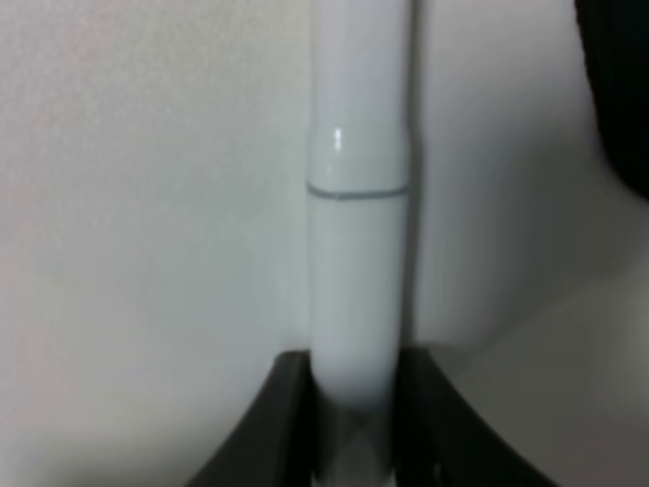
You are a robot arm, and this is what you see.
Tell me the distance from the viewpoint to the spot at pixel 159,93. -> 0.099m
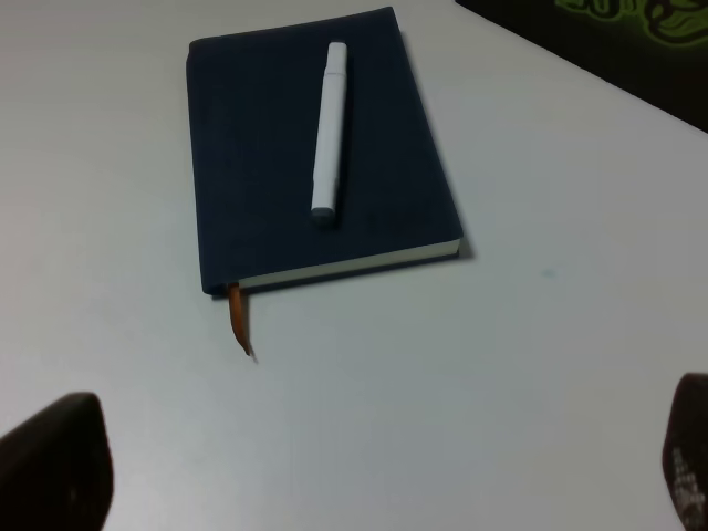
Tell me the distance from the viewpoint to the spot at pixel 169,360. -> 0.380m
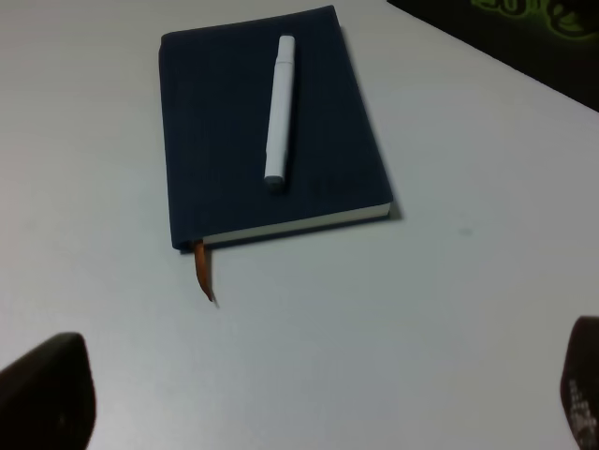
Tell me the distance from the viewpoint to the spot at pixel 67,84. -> 0.492m
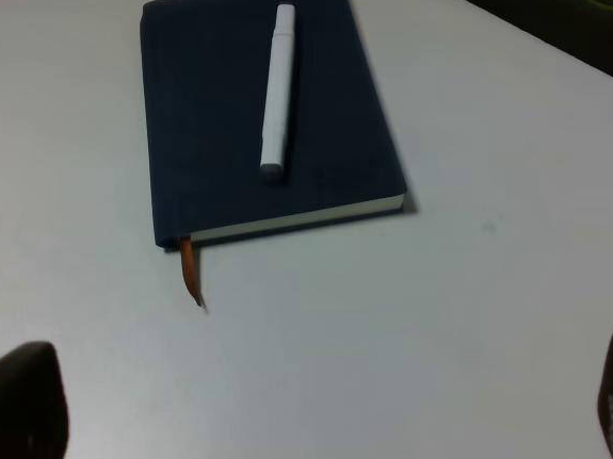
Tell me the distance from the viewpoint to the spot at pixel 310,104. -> 0.434m
